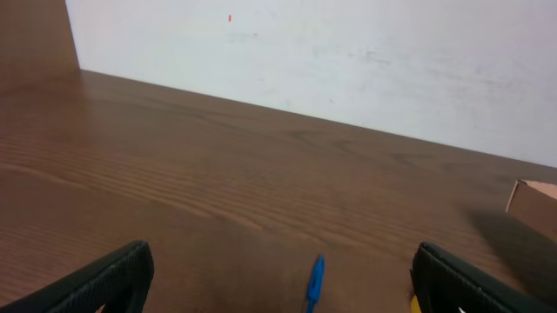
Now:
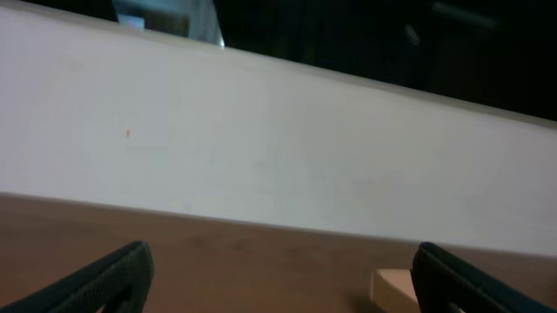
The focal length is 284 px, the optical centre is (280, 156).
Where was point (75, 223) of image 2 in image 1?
[186, 108]
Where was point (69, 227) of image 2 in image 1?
[181, 111]
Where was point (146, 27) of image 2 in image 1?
out of view
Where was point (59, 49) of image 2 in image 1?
out of view
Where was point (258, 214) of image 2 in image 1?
[361, 116]
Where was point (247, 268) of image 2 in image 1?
[349, 165]
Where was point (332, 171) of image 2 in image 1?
[460, 69]
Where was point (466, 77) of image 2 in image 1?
out of view
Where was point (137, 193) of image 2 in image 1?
[238, 86]
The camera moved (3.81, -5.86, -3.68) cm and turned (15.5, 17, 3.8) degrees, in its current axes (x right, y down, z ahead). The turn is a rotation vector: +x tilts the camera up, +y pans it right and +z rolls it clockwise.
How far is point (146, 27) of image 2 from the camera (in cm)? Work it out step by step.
In image 1: out of view, so can't triangulate
Depth by eye: about 58.3 cm
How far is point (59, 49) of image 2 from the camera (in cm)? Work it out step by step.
In image 1: out of view, so can't triangulate
Depth by eye: about 53.6 cm
